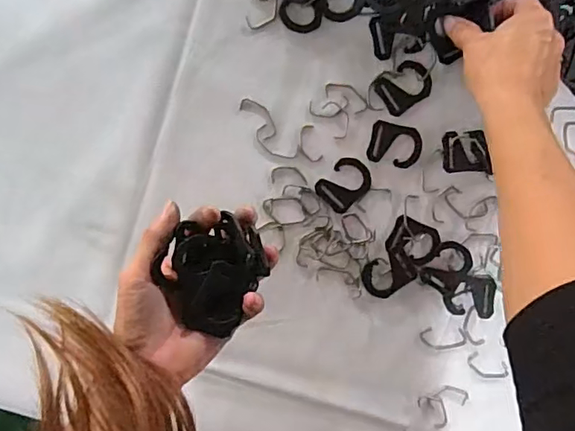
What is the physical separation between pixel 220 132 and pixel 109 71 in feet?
0.325

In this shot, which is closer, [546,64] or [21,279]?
[546,64]

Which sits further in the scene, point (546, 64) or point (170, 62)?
point (170, 62)

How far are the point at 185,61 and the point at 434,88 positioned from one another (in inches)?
8.05

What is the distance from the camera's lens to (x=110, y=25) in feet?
1.350

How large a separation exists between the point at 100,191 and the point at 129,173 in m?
0.028

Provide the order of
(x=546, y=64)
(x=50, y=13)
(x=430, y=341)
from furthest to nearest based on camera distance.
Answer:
(x=430, y=341) > (x=50, y=13) > (x=546, y=64)

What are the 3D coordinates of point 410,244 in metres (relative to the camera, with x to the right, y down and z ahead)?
(0.106, 0.024, 0.444)

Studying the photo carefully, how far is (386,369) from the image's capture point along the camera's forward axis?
18.16 inches

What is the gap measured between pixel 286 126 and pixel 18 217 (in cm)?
22.9

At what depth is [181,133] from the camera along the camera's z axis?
42.7 centimetres

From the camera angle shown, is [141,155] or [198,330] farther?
[141,155]

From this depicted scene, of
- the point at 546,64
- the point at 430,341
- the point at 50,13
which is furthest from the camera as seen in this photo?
the point at 430,341

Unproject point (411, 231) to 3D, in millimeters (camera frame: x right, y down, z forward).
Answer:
(106, 13, 442)

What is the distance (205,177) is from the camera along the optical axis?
0.433 meters

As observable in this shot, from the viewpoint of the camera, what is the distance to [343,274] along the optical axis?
447 mm

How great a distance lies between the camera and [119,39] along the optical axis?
41.3 centimetres

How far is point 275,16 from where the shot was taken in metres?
0.412

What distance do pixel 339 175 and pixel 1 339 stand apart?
309 millimetres

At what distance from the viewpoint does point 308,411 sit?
1.535ft

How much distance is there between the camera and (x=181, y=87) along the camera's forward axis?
1.385 feet

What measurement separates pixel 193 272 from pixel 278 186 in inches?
4.62

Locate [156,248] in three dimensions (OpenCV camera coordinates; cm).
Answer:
(-8.5, 2.1, 34.6)
